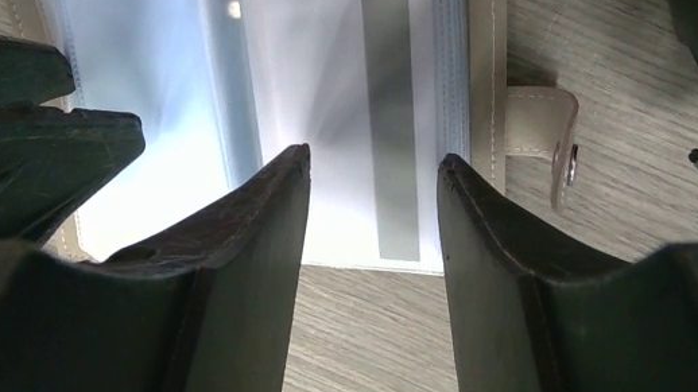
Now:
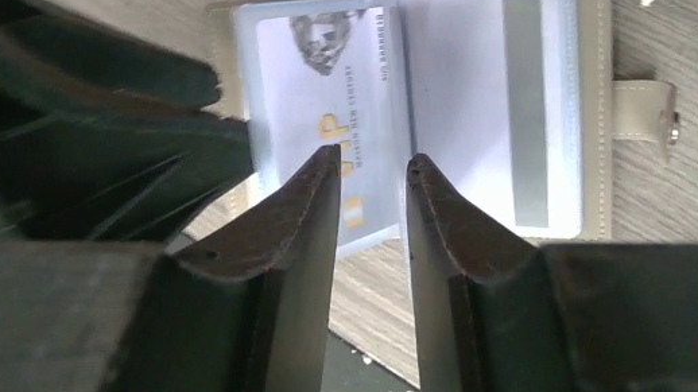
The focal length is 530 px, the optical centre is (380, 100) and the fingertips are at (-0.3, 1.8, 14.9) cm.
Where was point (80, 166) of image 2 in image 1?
out of view
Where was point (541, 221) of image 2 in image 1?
[411, 254]
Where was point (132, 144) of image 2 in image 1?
out of view
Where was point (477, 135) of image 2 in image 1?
[333, 157]
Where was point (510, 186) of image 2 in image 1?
[373, 216]
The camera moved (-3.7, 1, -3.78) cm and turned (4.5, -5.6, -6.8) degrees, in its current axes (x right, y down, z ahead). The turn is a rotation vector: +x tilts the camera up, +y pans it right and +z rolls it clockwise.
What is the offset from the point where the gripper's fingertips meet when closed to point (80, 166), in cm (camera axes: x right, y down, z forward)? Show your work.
Same point in image 1: out of view, so can't triangulate
Estimated depth ≈ 13.0 cm
Right of the camera = (x − centre x) × depth / focal length = (80 − 380) × 13.0 / 530 = -7.4 cm
Down from the camera = (y − centre y) × depth / focal length = (166 − 100) × 13.0 / 530 = 1.6 cm
Offset = (right, down, depth) − fingertips = (-7.4, 1.6, 13.0) − (-0.3, 1.8, 14.9) = (-7.1, -0.2, -1.9) cm
Between the fingers? no
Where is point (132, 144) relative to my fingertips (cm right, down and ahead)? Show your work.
Same point in image 1: out of view, so can't triangulate
Estimated depth ≈ 13.8 cm
Right of the camera = (x − centre x) × depth / focal length = (132 − 380) × 13.8 / 530 = -6.5 cm
Down from the camera = (y − centre y) × depth / focal length = (144 − 100) × 13.8 / 530 = 1.1 cm
Offset = (right, down, depth) − fingertips = (-6.5, 1.1, 13.8) − (-0.3, 1.8, 14.9) = (-6.2, -0.7, -1.1) cm
Between the fingers? no
